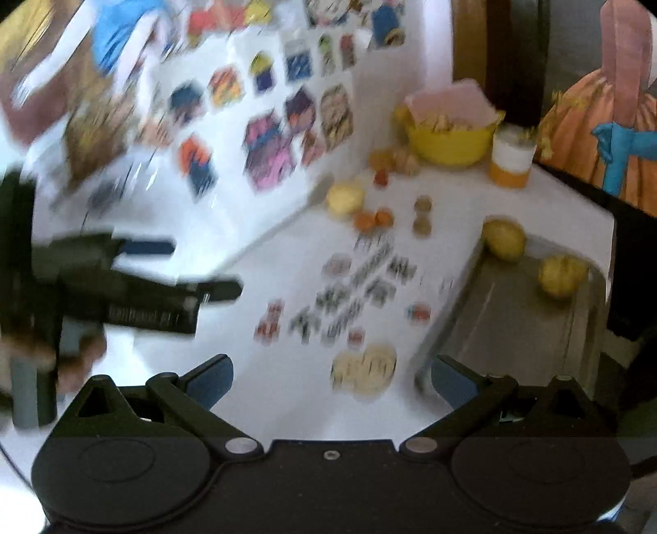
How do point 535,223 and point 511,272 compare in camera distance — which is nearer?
point 511,272

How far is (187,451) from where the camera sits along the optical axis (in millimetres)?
49

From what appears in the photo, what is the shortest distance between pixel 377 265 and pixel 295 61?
0.995 ft

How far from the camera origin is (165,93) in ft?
0.813

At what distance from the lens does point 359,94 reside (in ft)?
1.498

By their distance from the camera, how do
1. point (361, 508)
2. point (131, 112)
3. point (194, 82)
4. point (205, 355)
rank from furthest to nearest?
1. point (205, 355)
2. point (194, 82)
3. point (131, 112)
4. point (361, 508)

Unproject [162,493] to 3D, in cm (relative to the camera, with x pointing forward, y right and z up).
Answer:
(3.7, -2.9, -3.6)

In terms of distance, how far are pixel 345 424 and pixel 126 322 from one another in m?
0.223

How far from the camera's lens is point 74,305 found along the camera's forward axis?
113mm

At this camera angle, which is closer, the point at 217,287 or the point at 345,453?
the point at 345,453

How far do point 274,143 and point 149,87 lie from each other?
18.9 cm

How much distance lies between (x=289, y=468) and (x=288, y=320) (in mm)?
320

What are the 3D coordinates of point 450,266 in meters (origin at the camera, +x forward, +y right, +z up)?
(0.388, 0.158, 0.021)

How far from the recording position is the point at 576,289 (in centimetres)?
29.5

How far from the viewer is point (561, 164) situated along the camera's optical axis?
65.5cm

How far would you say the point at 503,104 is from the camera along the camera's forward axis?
0.622 meters

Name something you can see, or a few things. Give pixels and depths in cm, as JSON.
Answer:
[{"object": "white-and-orange cup", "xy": [511, 162], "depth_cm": 43.8}, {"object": "metal tray", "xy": [518, 328], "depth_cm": 31.0}, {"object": "yellow round fruit", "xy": [346, 198], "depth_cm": 44.5}, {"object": "yellow bowl", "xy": [450, 137], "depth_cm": 45.4}]

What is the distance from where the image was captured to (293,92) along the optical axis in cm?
35.3
